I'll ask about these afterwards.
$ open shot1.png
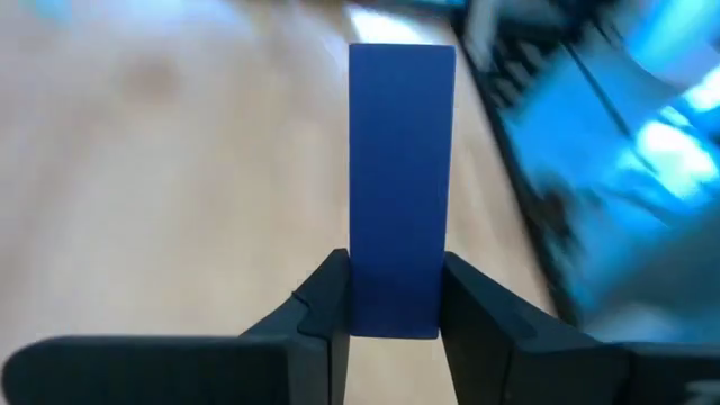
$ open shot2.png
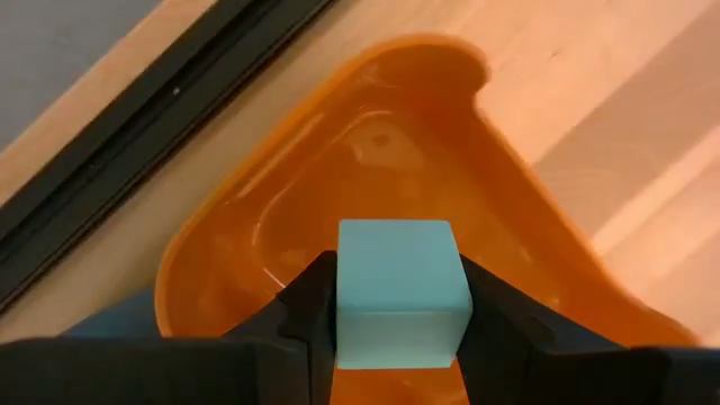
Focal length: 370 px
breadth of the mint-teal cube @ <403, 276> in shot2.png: 2.9 centimetres
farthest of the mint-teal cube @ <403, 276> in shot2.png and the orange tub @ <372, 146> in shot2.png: the orange tub
